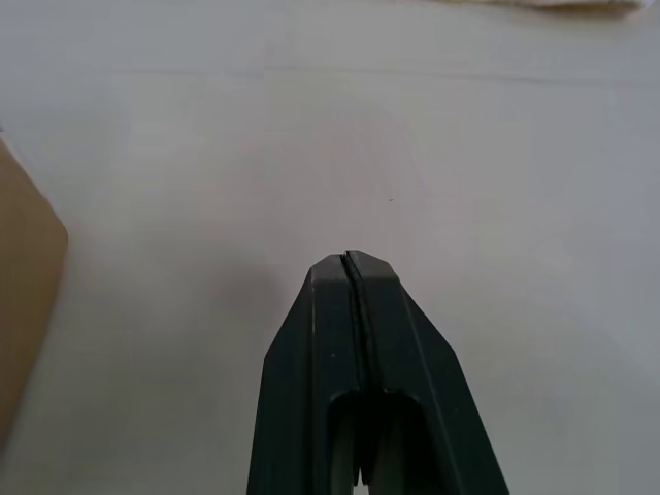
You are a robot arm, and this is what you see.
* **3D dist point (62, 296) to point (275, 377) (inches):** 4
* **distance from camera to point (100, 239) (inches):** 6
* **depth at point (62, 296) (inches):** 5
* **point (308, 275) depth value (inches):** 3
